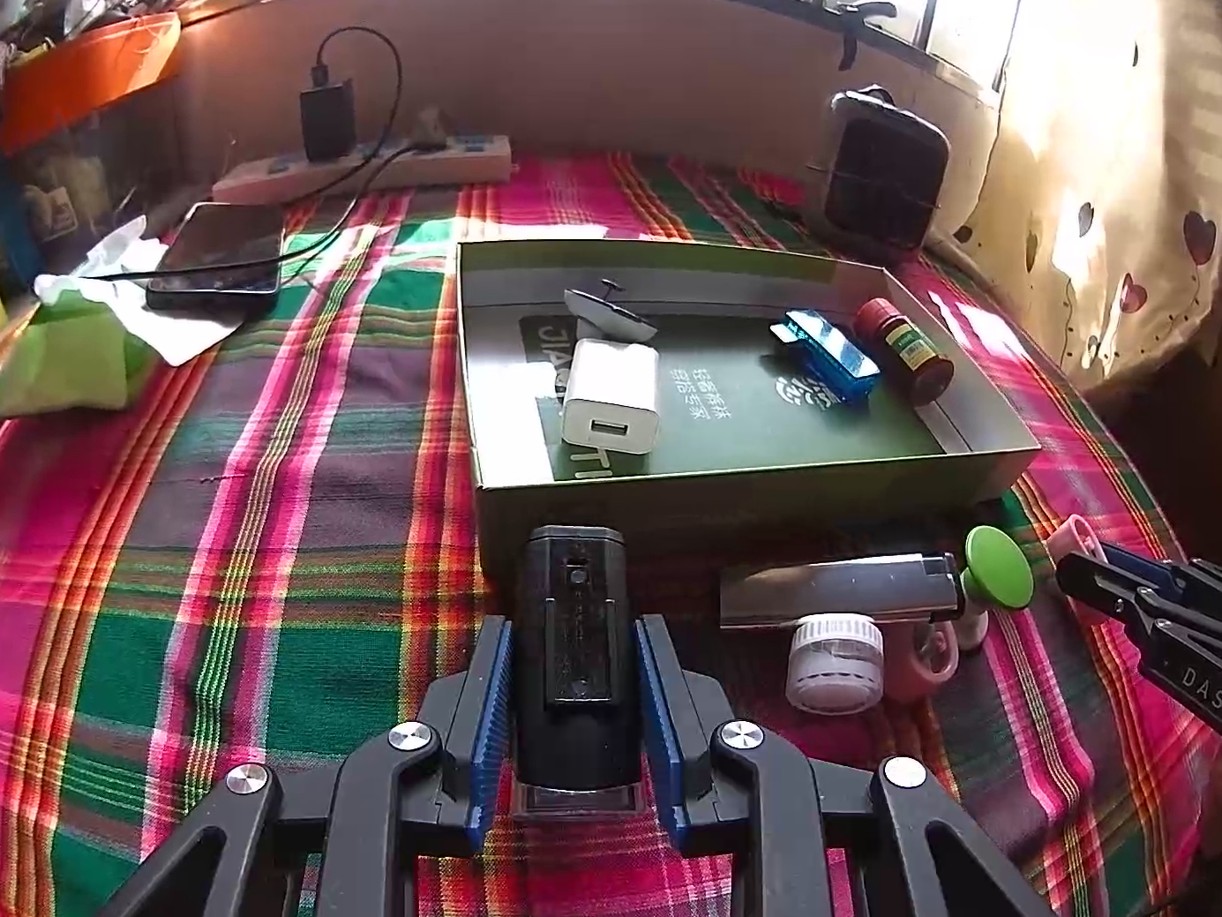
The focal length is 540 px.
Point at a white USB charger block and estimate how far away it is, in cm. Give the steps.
Position in the image: (611, 396)
Endpoints: (565, 391), (657, 401)
Apparent size = √((657 − 565)² + (401 − 391)²) = 93 px
Actual size ≈ 3.2 cm
Distance from the camera = focal length × actual size ÷ apparent size = 540 × 3.2 ÷ 93 = 18.6 cm
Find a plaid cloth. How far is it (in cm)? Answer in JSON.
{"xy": [183, 587], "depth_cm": 14.3}
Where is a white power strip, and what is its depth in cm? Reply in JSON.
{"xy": [468, 157], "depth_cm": 36.7}
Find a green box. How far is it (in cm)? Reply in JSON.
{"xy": [816, 468], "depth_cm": 14.8}
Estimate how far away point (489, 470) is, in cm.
18.1
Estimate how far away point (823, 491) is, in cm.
15.9
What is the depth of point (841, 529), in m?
0.180
